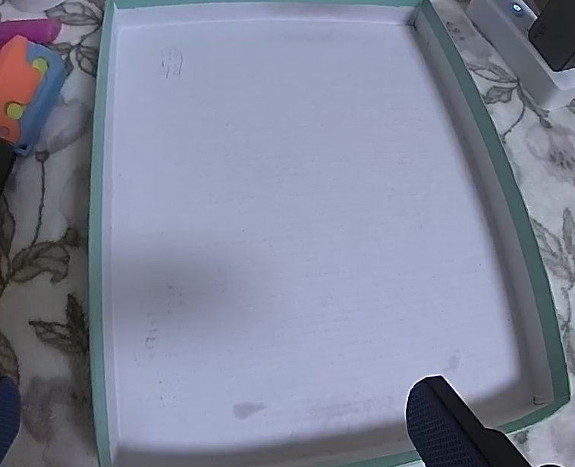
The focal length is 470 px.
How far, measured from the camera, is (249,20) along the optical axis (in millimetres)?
305

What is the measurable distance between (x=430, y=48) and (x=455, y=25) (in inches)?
2.32

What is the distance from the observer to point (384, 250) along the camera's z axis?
24.8 centimetres

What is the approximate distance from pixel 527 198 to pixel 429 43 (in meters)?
0.132

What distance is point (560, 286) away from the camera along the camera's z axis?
10.32 inches

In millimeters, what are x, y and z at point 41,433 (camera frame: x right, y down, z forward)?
(-114, 96, 185)

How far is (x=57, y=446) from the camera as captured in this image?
18.4 cm

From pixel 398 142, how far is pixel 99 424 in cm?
22.7

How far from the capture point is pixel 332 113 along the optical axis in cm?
28.1

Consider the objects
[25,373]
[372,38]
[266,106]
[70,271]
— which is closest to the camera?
[25,373]

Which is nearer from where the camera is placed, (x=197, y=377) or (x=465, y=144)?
(x=197, y=377)

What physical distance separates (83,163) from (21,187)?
39mm

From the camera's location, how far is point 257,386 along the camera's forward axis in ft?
0.689

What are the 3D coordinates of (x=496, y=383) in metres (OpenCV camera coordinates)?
(0.117, 0.080, 0.229)

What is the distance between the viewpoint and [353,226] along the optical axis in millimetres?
251

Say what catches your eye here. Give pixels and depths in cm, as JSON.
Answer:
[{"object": "teal-rimmed white tray", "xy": [524, 237], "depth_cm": 24.4}, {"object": "power strip", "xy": [524, 48], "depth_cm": 31.6}]

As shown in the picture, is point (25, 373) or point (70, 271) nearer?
point (25, 373)

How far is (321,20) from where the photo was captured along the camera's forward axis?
0.316 m
